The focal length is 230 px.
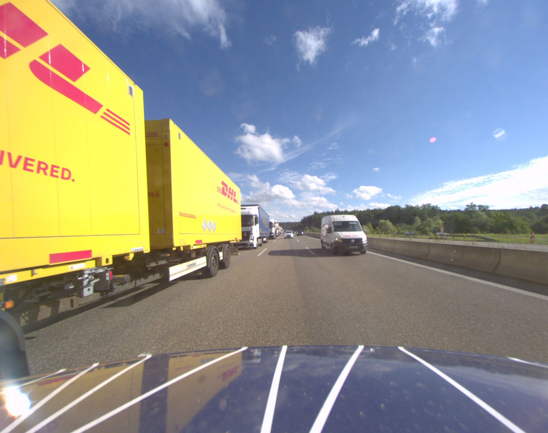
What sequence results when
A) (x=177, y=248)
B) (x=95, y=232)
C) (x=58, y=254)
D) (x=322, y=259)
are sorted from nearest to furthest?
(x=58, y=254)
(x=95, y=232)
(x=177, y=248)
(x=322, y=259)

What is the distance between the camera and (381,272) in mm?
8187

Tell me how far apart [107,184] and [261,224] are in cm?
2004

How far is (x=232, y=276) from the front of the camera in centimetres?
844

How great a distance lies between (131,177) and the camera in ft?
12.7

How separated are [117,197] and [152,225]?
1.61 metres

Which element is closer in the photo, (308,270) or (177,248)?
(177,248)

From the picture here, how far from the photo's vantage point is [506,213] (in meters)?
72.8

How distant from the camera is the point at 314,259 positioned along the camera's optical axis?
12.6m

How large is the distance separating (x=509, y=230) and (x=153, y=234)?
344ft

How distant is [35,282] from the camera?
232 centimetres

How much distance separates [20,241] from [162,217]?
279 centimetres

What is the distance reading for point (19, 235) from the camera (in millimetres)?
2228

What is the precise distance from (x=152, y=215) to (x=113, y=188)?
1.68 m

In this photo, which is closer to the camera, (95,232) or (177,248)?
(95,232)

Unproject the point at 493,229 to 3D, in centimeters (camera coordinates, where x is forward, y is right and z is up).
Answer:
(7113, 7304, -437)

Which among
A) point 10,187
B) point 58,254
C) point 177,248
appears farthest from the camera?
point 177,248

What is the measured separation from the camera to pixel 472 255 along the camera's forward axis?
778 cm

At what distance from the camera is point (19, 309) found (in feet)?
9.55

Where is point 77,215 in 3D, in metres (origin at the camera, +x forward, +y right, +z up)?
(2.83, -2.34, 0.00)

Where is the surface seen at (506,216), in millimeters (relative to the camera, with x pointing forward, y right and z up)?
(72422, 78544, 119)

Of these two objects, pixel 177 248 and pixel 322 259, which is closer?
pixel 177 248

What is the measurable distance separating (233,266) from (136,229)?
7456 mm
